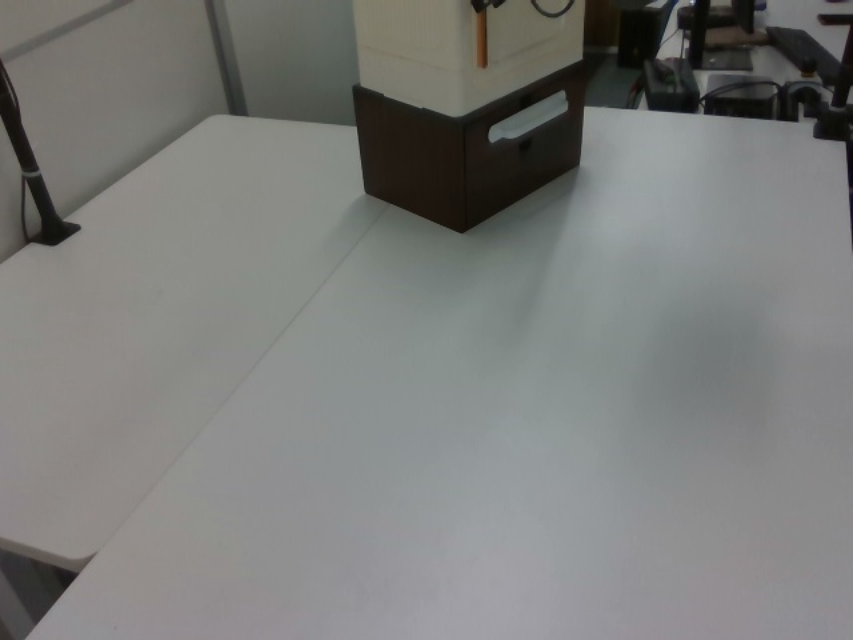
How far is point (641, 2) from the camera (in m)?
0.958
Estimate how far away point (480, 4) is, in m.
1.181
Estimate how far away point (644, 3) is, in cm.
95.9
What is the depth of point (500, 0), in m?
1.223
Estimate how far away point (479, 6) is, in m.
1.183
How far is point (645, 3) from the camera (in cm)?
95.8
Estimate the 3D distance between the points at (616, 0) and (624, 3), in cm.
1.1
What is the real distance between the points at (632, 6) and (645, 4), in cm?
1.6
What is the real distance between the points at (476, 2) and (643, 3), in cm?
30.3
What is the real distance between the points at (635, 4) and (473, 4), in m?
0.299
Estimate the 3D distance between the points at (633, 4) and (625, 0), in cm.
1.1
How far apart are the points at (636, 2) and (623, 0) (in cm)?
1.6
